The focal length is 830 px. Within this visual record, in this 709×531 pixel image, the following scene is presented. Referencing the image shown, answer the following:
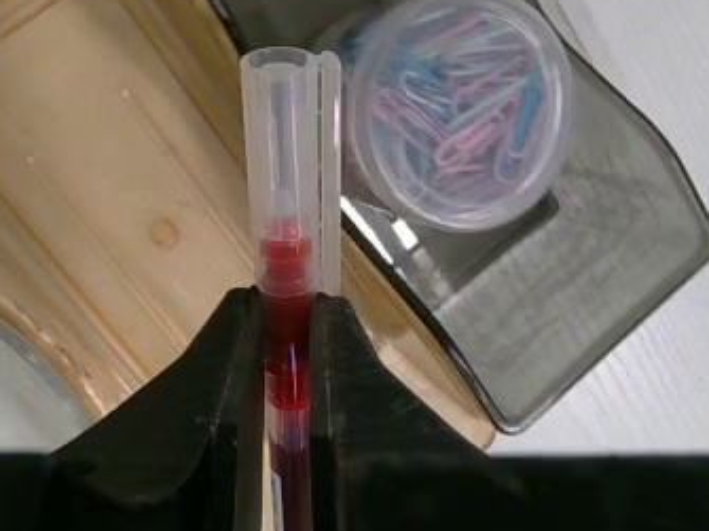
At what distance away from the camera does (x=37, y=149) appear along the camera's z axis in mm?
223

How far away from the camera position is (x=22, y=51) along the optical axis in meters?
0.22

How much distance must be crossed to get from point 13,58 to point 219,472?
178 millimetres

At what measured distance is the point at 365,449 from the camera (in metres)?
0.08

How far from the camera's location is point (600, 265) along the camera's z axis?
0.801 feet

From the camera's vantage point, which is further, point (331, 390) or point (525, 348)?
point (525, 348)

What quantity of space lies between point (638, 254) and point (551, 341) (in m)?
0.04

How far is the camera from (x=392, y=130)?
7.69 inches

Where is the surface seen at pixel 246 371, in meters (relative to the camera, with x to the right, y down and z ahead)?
(-0.014, 0.013, 0.104)

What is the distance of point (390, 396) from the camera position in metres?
0.10

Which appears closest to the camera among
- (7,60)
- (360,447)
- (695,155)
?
(360,447)

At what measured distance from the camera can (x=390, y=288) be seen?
202mm

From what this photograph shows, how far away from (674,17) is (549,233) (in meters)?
0.08

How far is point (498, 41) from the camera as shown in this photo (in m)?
0.20

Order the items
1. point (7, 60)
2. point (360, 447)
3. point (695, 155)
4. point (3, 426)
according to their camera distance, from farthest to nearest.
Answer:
point (695, 155), point (3, 426), point (7, 60), point (360, 447)

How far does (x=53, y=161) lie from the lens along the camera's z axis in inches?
8.88

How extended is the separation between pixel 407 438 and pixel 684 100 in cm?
24.1

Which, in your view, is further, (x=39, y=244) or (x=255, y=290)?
(x=39, y=244)

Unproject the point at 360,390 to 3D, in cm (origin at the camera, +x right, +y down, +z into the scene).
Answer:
(0.1, 1.4, 9.7)

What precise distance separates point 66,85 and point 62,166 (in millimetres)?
22

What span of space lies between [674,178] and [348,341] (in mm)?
134

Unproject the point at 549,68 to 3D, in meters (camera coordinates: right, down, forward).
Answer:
(0.049, -0.049, 0.206)

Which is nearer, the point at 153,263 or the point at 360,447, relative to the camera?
the point at 360,447
